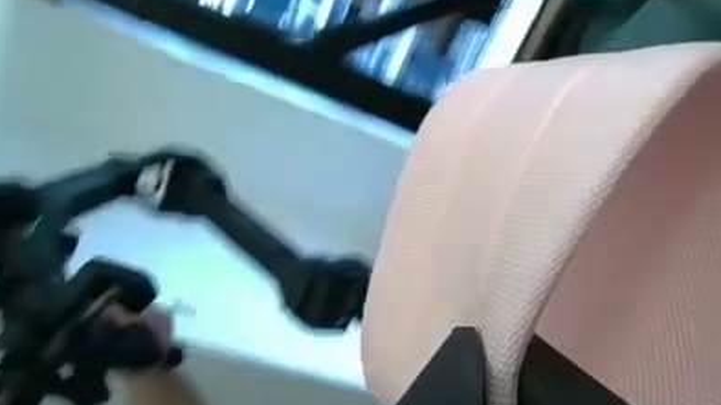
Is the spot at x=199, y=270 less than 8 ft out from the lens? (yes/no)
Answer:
No
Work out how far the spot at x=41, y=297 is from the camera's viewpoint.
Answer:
1.8 ft
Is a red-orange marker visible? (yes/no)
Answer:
No
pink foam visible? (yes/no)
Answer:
Yes
